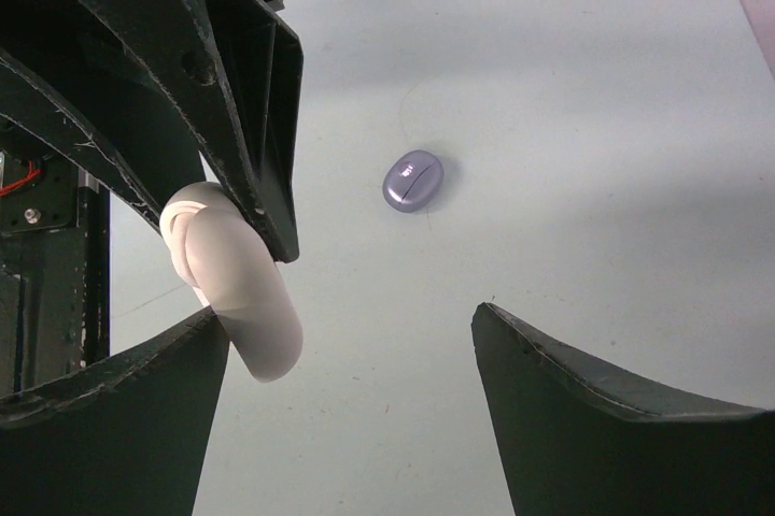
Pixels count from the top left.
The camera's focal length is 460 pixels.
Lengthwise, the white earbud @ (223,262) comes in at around 6 centimetres.
